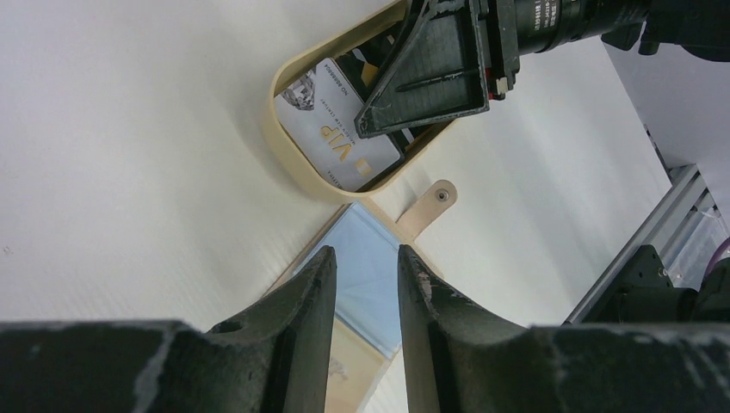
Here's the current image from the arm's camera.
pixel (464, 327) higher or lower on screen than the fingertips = lower
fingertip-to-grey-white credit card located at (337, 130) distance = 132 millimetres
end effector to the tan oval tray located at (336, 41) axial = 178 millimetres
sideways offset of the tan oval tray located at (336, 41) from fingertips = left 22 millimetres
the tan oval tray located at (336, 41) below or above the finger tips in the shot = above
